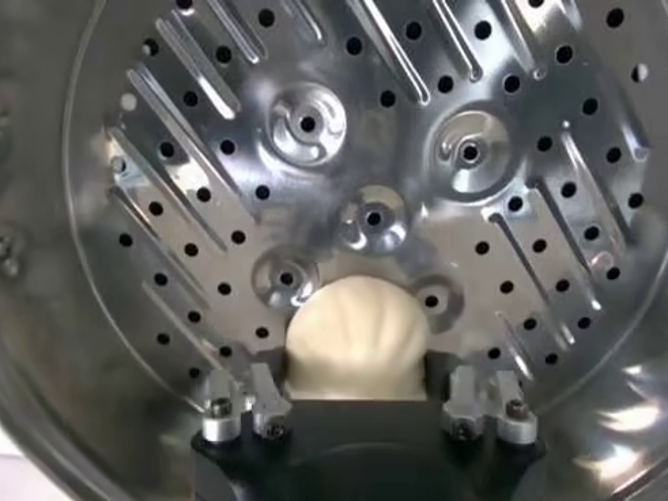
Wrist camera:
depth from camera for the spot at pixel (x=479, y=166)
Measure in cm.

19.9 centimetres

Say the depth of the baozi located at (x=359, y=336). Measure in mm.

221 millimetres

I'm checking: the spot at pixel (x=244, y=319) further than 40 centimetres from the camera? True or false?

False

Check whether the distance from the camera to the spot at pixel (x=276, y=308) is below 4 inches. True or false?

False

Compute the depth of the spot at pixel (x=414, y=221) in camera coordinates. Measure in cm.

20.7 centimetres

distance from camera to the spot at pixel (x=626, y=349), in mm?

218 millimetres

